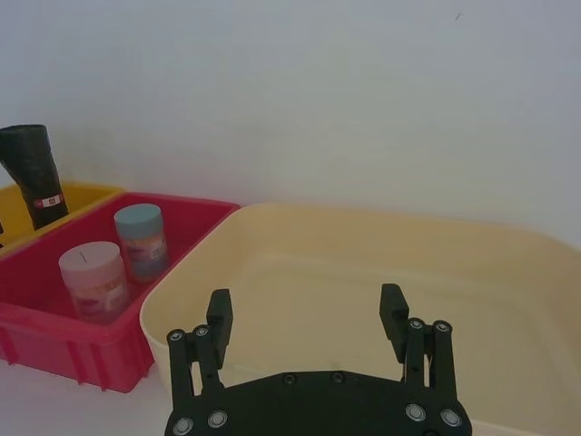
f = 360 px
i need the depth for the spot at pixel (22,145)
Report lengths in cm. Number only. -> 40.5
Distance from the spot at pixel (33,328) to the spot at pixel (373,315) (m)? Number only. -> 0.293
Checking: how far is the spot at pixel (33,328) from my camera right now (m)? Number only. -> 0.257
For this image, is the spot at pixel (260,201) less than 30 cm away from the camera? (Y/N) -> N
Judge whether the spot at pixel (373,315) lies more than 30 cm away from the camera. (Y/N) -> Y
